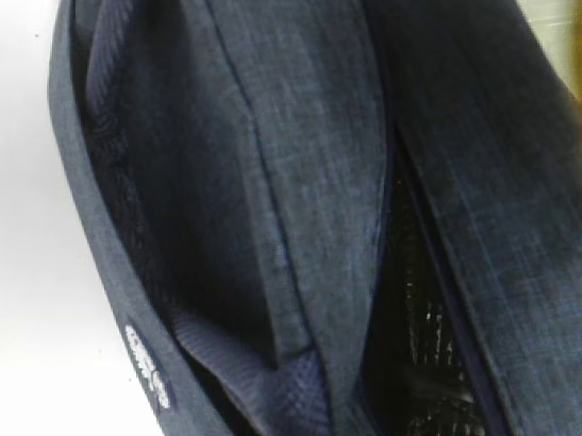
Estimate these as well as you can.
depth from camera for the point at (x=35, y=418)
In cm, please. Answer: 27.9 centimetres.
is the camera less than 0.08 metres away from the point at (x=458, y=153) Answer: No.
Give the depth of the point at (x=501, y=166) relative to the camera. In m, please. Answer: 0.110 metres.
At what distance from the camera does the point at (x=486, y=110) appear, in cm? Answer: 11.0 centimetres.
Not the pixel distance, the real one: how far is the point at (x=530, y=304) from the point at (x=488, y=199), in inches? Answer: 0.9 inches.
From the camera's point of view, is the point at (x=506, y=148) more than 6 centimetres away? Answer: Yes.
